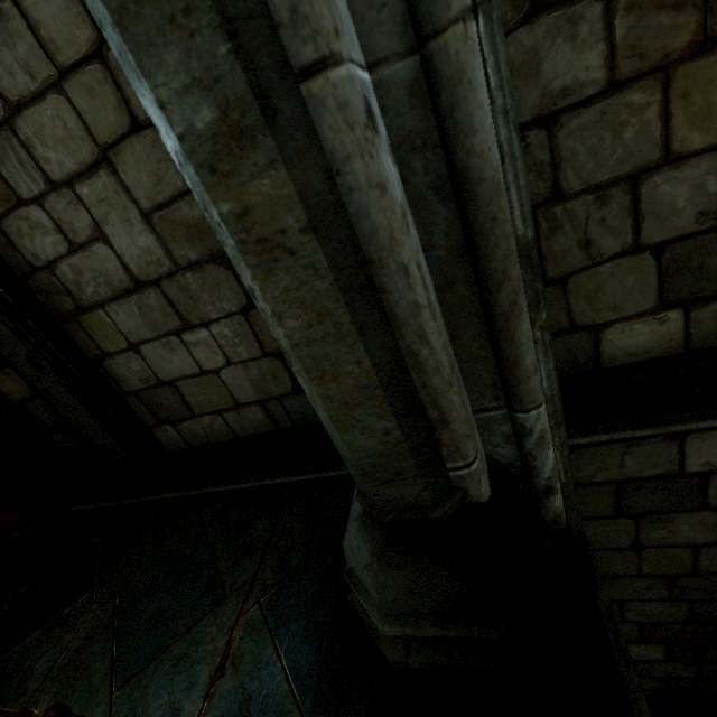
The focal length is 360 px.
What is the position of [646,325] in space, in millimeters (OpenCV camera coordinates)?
(1620, -186, 2014)

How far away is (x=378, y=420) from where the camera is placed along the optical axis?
0.65 m

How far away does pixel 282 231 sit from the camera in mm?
493

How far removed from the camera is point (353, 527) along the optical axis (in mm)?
873

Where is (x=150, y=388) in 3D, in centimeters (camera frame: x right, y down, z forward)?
(-175, 25, 301)

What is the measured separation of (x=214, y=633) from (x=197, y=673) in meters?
0.17

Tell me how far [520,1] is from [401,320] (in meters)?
1.71

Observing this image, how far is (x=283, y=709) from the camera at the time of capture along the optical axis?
1.54 metres

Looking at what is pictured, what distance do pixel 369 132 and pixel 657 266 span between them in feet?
6.76

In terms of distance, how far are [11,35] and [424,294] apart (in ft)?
8.88

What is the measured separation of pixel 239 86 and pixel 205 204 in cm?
16

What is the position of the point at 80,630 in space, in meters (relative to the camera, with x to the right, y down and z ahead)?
(-1.80, 1.76, 2.32)

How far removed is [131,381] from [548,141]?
3318mm

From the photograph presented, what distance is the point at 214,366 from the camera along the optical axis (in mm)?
2758

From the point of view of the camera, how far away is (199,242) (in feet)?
7.36

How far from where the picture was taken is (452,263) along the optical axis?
0.67 meters

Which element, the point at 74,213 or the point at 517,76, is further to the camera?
the point at 74,213

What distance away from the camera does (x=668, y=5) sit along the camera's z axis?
137cm

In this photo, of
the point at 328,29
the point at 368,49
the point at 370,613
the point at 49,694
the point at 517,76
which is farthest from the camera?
the point at 49,694

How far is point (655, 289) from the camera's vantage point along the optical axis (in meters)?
1.90

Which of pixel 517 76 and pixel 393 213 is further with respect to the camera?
pixel 517 76

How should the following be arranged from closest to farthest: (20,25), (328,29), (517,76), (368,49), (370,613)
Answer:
(328,29)
(368,49)
(370,613)
(517,76)
(20,25)

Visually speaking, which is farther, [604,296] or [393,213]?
[604,296]
